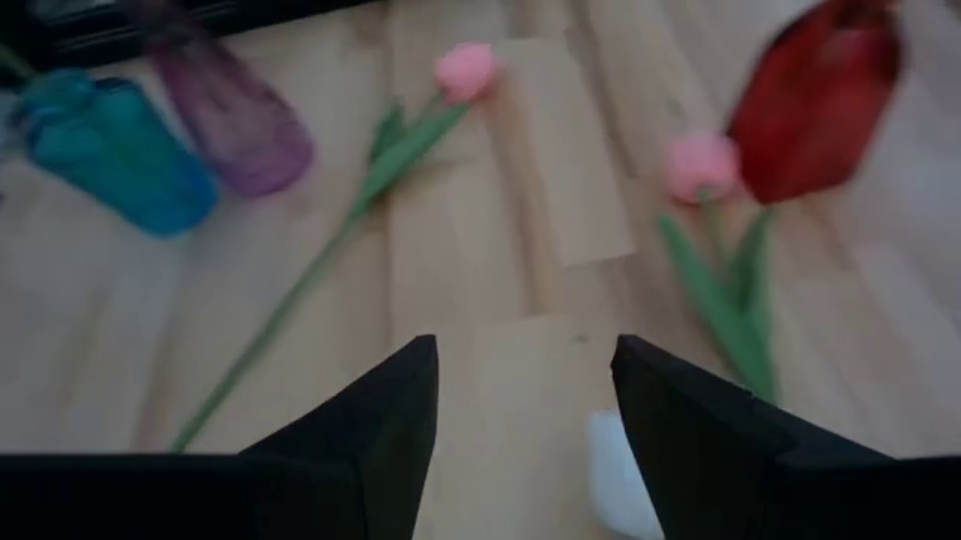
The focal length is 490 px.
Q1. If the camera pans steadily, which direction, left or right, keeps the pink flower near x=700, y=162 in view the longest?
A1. Right

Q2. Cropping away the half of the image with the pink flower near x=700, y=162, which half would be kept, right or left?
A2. Left

